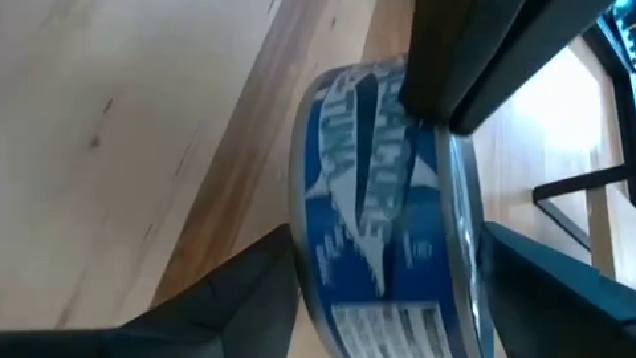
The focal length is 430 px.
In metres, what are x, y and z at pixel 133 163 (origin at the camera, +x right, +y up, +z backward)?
(-0.050, 0.004, -0.122)

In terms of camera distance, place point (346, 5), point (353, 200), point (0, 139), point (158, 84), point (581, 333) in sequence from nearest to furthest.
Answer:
point (581, 333), point (353, 200), point (0, 139), point (158, 84), point (346, 5)

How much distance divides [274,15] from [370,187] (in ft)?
0.365

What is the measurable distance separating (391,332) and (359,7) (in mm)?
164

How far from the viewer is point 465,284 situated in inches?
3.11

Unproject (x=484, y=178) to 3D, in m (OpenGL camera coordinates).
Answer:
(0.096, 0.000, -0.239)

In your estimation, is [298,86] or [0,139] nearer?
[0,139]

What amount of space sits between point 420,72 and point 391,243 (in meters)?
0.032

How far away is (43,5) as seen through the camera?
0.385ft

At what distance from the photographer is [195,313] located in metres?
0.064

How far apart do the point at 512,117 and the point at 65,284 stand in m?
0.269

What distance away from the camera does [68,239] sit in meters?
0.109

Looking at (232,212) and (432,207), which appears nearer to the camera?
(432,207)

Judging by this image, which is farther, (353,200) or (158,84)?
(158,84)

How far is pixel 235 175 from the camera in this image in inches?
5.55

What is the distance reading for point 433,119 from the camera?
0.077 metres

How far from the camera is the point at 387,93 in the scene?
0.088m

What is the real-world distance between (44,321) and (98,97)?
0.188 feet

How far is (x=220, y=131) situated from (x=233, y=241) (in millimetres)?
35

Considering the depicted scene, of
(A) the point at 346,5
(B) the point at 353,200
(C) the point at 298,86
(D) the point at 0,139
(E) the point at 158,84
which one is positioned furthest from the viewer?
(A) the point at 346,5

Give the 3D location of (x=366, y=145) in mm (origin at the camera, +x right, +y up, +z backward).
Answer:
(10, 7, -85)

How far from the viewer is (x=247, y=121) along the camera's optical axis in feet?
0.488

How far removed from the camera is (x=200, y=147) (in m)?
0.136
